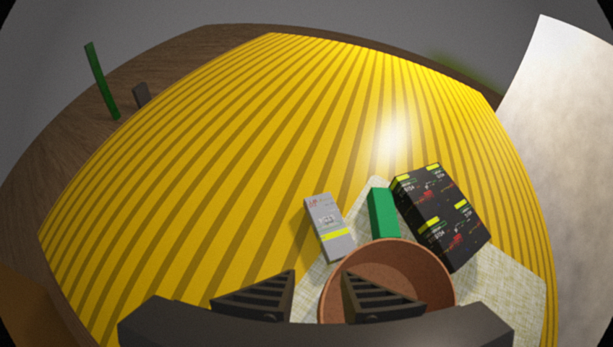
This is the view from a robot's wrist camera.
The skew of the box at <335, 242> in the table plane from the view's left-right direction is 71 degrees.
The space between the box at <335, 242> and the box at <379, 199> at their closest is 0.03 meters.
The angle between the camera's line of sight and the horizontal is 50 degrees.
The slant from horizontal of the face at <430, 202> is 0 degrees.
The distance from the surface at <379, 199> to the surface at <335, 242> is 0.08 meters.
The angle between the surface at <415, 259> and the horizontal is 86 degrees.
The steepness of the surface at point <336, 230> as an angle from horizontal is 0 degrees.
